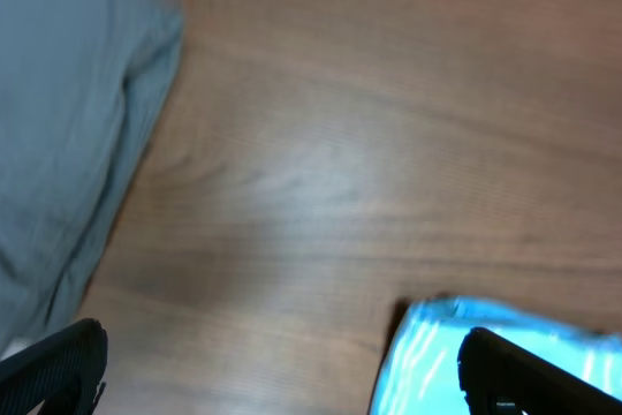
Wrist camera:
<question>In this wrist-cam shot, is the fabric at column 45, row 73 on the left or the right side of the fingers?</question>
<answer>left</answer>
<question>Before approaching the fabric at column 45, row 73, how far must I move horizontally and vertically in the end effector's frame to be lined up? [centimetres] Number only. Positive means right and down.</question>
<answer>[-13.4, -4.9]</answer>
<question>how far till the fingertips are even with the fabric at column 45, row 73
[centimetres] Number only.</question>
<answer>14.8</answer>
